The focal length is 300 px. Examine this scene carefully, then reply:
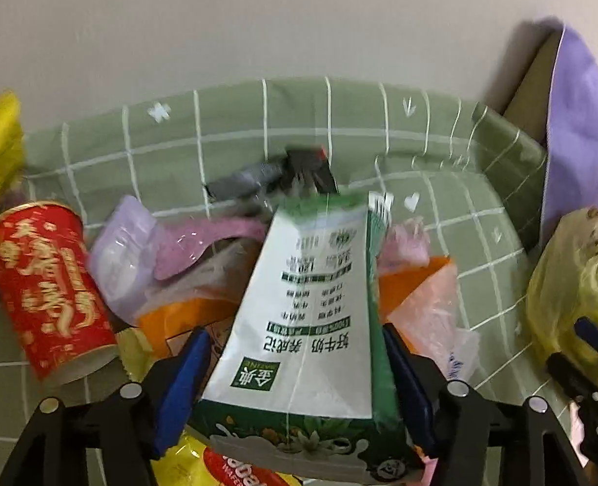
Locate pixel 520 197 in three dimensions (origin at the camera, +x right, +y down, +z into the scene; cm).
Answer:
(25.6, -5.8, 27.7)

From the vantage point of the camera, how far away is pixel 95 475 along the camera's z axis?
0.089 metres

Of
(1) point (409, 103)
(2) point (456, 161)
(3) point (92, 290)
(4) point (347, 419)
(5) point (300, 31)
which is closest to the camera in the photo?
(4) point (347, 419)

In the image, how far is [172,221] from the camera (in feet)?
0.616

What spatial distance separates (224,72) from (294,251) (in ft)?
0.513

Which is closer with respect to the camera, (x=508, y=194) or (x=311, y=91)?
(x=311, y=91)

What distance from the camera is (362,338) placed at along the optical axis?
8.7 centimetres

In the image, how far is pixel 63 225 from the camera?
0.523ft

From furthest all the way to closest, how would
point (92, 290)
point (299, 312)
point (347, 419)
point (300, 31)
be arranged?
point (300, 31) > point (92, 290) > point (299, 312) > point (347, 419)

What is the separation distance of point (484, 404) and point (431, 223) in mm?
182

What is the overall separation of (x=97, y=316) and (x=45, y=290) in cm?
4.0

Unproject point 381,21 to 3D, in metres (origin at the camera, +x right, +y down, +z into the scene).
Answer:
(0.069, -0.186, 0.194)

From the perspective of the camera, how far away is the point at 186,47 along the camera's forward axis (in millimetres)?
168

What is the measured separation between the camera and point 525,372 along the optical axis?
195 millimetres

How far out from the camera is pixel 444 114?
0.813ft

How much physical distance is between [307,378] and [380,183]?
176 millimetres

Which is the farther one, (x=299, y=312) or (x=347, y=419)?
(x=299, y=312)

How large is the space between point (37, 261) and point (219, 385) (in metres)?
0.155

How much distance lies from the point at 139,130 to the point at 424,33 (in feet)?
0.835

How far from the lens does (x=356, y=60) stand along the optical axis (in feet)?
0.720

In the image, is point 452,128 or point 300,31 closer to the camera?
point 300,31

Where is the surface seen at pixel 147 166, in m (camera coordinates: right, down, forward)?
(-0.102, -0.054, 0.182)

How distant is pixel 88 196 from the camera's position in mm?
172
